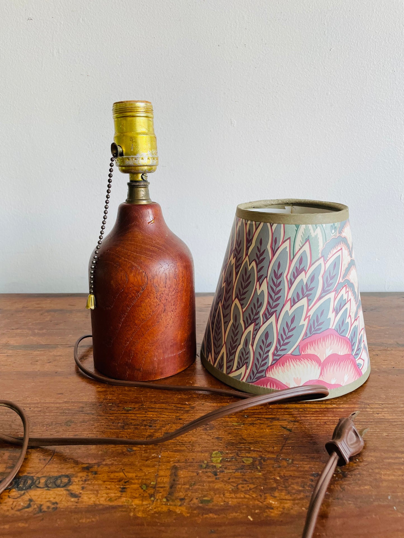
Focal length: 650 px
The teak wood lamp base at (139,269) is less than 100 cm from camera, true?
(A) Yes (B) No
(A) Yes

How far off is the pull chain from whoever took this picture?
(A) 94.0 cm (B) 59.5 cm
(B) 59.5 cm

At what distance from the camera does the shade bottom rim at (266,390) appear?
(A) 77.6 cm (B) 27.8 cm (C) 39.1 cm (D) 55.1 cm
(D) 55.1 cm

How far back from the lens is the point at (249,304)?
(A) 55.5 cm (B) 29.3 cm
(A) 55.5 cm

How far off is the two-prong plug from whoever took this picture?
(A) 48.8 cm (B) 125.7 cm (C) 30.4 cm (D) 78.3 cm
(A) 48.8 cm

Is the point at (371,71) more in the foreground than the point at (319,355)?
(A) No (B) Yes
(A) No

